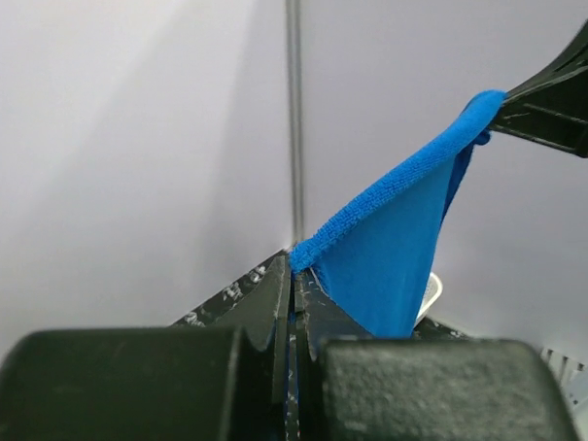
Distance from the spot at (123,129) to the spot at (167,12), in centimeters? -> I get 23.6 cm.
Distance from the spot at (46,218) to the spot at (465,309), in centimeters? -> I get 95.2 cm.
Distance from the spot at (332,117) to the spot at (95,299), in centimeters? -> I get 70.4 cm.
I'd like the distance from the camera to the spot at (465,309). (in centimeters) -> It's about 96.5 cm away.
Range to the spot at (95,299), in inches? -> Maybe 30.9 in.
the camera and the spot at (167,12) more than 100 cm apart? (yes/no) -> No.
